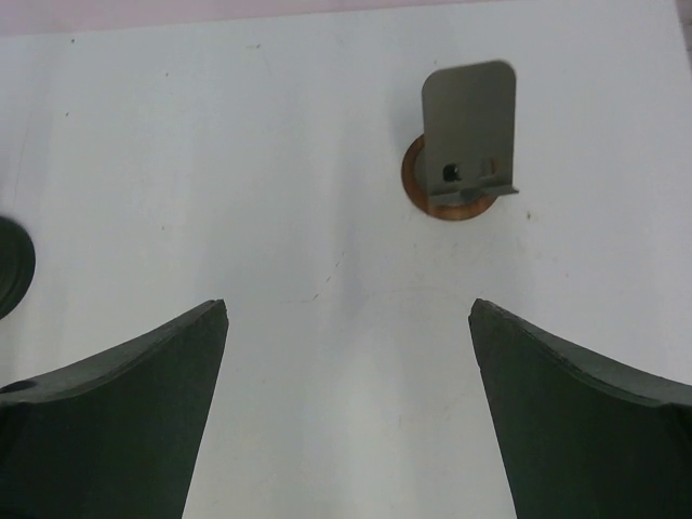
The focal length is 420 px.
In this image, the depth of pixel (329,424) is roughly 35.0 centimeters.
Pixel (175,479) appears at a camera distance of 10.8 centimeters.
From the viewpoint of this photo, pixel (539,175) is 38.7 centimeters away.
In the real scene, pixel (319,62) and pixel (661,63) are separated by 33.4 centimeters, point to point.
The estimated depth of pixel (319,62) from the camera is 43.1 centimeters.
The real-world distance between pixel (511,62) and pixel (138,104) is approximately 38.1 centimeters.
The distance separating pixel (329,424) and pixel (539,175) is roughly 28.9 centimeters.
